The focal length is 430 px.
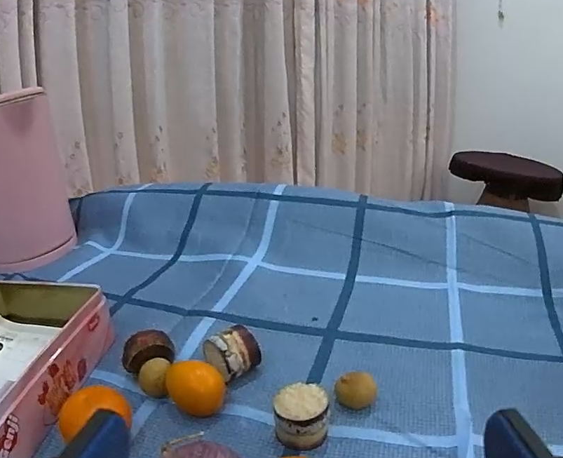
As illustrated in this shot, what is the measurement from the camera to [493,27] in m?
2.16

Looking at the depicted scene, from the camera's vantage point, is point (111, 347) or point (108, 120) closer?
point (111, 347)

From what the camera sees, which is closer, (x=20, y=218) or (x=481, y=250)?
(x=481, y=250)

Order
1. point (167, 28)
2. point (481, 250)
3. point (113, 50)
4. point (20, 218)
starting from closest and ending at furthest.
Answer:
point (481, 250)
point (20, 218)
point (113, 50)
point (167, 28)

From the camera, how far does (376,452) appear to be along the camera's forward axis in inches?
8.82

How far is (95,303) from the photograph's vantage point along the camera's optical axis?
321mm

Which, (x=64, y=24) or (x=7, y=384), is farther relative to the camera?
(x=64, y=24)

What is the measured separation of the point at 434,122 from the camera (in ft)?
7.74

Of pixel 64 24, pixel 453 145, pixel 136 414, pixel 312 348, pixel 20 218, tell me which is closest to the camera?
pixel 136 414

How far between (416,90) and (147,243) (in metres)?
2.04

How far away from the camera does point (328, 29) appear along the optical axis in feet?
5.45

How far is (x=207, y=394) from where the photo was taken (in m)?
0.25

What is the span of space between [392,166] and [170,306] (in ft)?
6.62

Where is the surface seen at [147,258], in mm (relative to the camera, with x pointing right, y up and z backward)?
(-164, -33, -508)

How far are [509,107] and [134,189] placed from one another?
7.829 ft

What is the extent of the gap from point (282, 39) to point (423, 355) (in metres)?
1.39

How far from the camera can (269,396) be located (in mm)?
276

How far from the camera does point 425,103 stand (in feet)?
7.41

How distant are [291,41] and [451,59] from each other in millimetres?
1302

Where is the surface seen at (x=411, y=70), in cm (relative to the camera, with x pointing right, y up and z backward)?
(67.1, 86.4, -211.3)

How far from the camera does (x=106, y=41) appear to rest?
1094mm

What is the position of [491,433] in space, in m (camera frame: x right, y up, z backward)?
(0.055, -0.052, -0.093)

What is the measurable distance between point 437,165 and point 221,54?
162.0 cm
